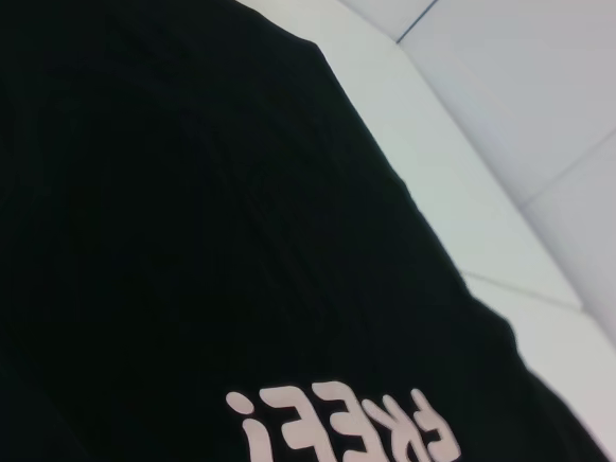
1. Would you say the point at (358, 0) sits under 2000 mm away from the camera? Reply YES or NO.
YES
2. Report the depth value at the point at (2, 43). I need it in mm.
337 mm.
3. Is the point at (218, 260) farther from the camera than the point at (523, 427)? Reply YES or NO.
NO
